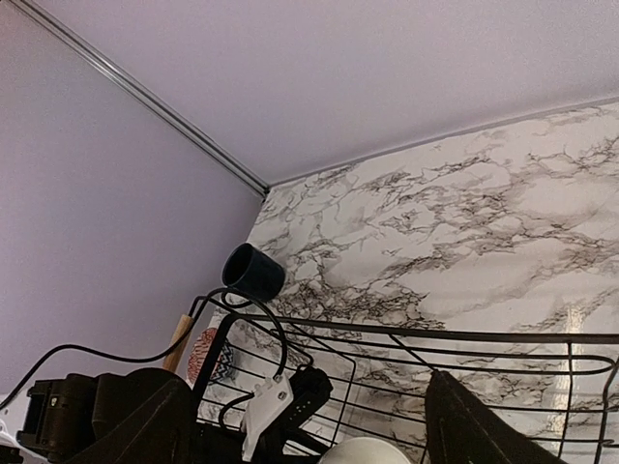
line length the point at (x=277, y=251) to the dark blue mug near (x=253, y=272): 12.7 cm.
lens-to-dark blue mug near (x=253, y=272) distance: 57.5 cm.
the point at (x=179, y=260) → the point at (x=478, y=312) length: 67.4 cm.
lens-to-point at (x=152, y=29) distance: 54.4 cm.
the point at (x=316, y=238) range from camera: 62.4 cm.
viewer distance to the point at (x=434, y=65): 42.8 cm.
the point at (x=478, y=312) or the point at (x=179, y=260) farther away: The point at (x=179, y=260).
